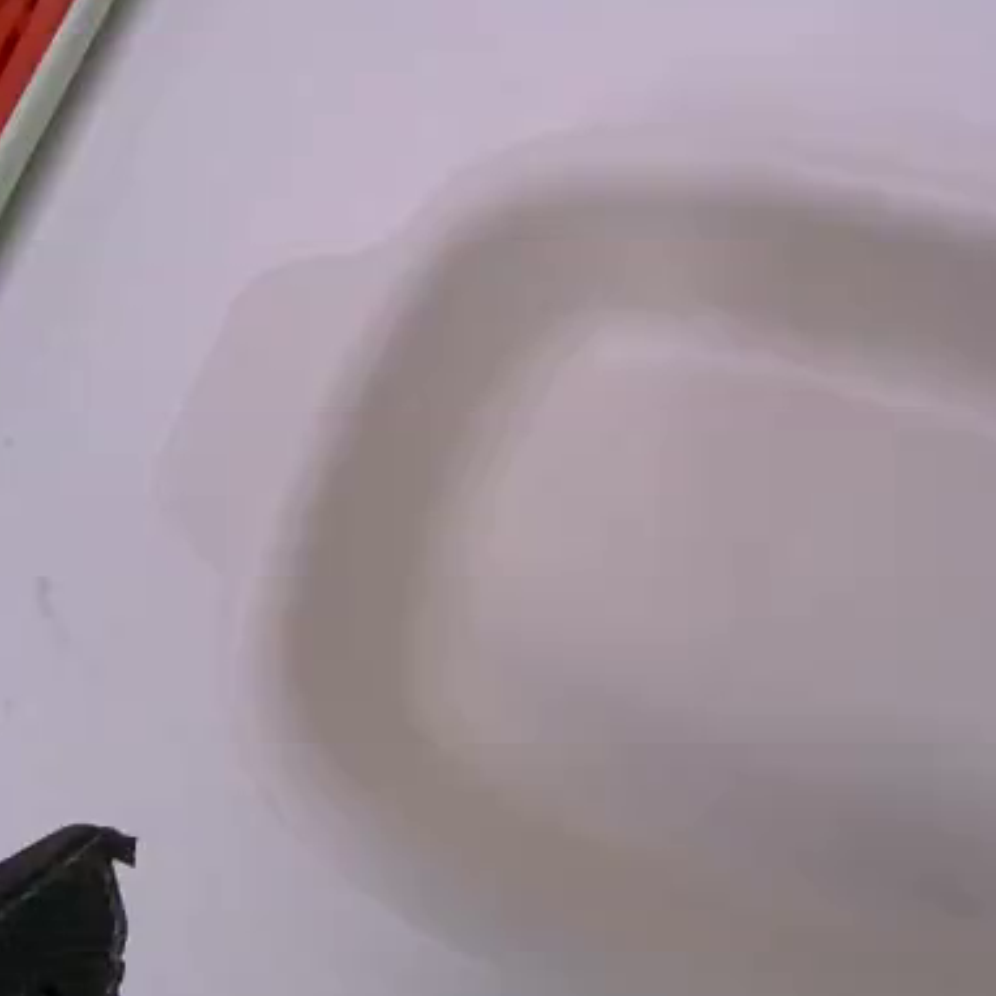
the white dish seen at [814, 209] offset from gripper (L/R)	right 4 cm
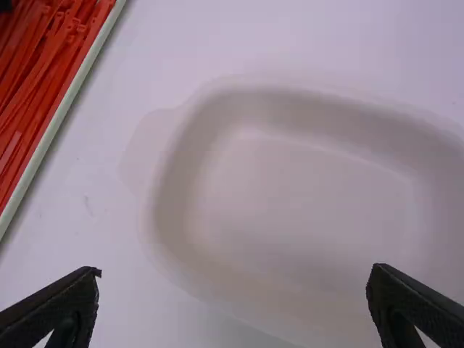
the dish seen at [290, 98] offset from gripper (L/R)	right 4 cm
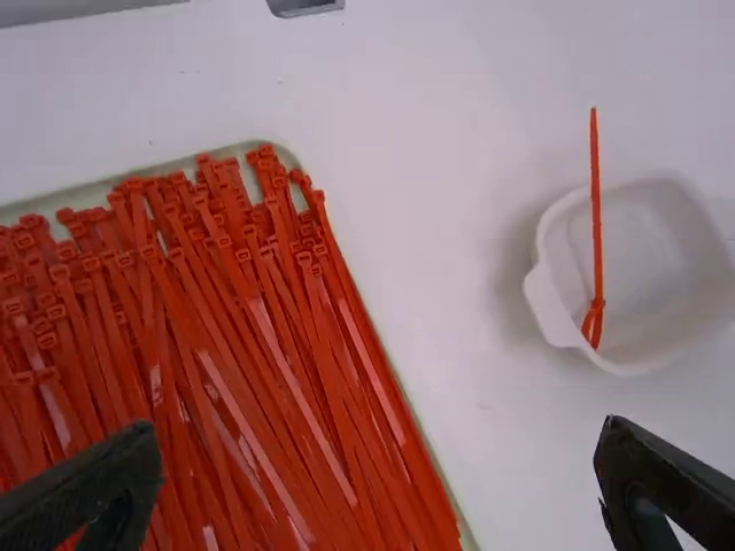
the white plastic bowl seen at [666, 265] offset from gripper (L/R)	right 26 cm
